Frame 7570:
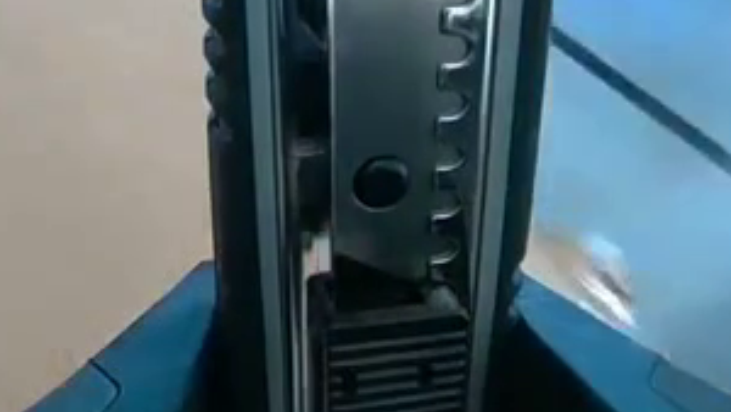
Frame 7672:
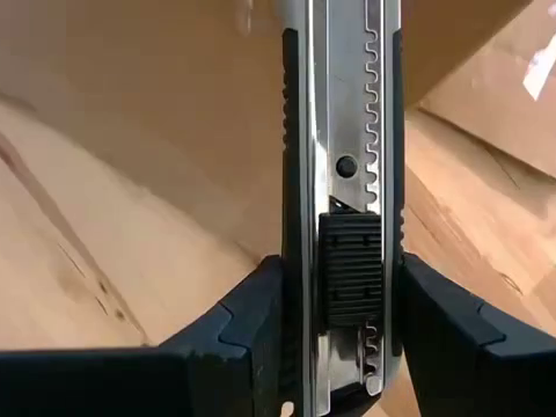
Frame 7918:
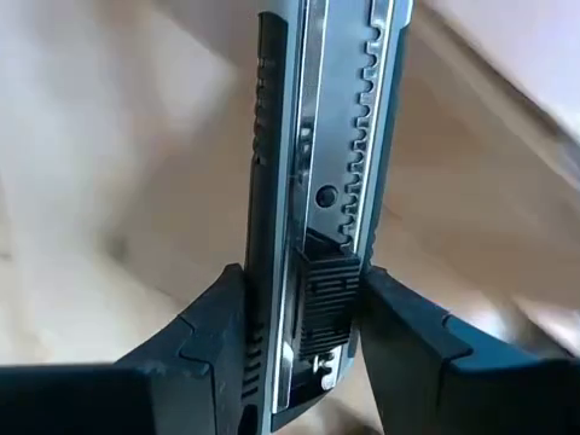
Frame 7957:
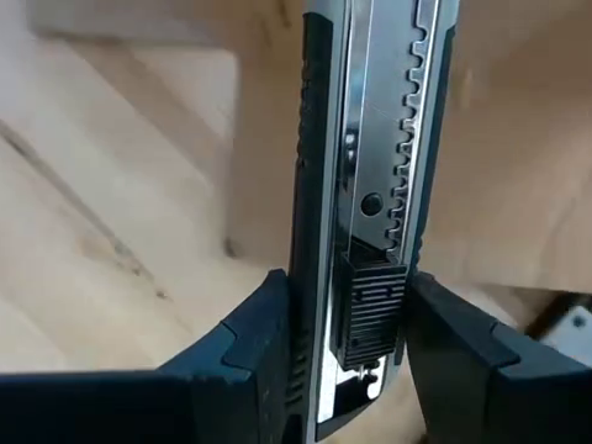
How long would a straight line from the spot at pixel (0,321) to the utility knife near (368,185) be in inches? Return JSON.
{"result_in": 13.6}
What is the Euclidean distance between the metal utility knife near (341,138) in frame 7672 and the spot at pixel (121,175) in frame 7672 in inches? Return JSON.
{"result_in": 8.2}
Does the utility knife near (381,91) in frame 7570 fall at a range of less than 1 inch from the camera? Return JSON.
{"result": false}
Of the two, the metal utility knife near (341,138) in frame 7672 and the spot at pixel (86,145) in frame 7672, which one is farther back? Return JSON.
{"result": "spot at pixel (86,145) in frame 7672"}
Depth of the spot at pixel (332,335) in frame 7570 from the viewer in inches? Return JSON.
{"result_in": 3.1}
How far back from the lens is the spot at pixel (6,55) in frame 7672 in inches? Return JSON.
{"result_in": 10.6}
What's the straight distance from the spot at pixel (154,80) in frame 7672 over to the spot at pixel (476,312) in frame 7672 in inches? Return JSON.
{"result_in": 10.4}
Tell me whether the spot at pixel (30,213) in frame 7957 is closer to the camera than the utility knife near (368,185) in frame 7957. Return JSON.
{"result": false}
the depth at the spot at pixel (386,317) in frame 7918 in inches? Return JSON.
{"result_in": 3.2}
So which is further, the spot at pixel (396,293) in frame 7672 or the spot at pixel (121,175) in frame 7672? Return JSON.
{"result": "spot at pixel (121,175) in frame 7672"}
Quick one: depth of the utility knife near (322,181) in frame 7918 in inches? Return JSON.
{"result_in": 3.5}
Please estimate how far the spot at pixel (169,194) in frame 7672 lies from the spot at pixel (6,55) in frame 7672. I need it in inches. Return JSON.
{"result_in": 5.7}
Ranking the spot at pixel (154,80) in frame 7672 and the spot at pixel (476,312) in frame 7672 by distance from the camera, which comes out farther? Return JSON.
{"result": "spot at pixel (154,80) in frame 7672"}
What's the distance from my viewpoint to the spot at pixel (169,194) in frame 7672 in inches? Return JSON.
{"result_in": 10.3}
